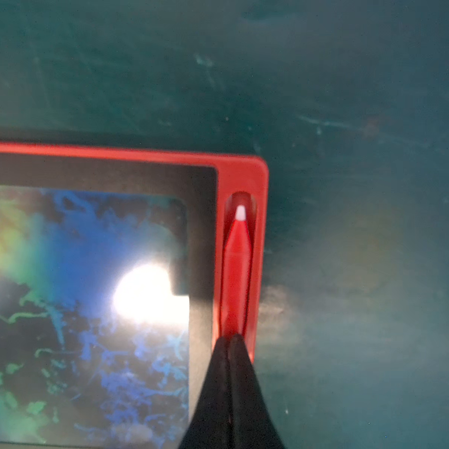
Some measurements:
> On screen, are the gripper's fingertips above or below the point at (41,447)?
The gripper's fingertips appear above the point at (41,447) in the camera image.
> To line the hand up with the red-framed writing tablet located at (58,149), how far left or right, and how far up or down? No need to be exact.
2 inches to the left and 3 inches up to line up with the red-framed writing tablet located at (58,149).
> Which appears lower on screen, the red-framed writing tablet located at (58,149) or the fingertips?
In the image, the fingertips appear lower than the red-framed writing tablet located at (58,149).
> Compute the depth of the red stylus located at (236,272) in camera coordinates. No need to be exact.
3 inches, roughly.
